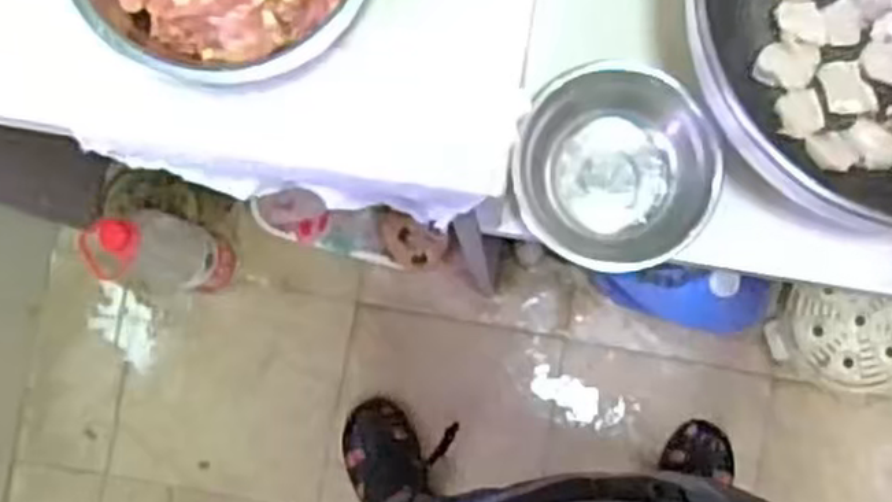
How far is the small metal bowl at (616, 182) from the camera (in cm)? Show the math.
Edge pixels: (508, 171), (723, 171)
Real size ~ 13.7 cm
Size in the image = 723 - 508 = 215 px
Focal length ~ 990 px
Depth = focal length * real size / size in the image = 990 * 13.7 / 215 = 63.1 cm
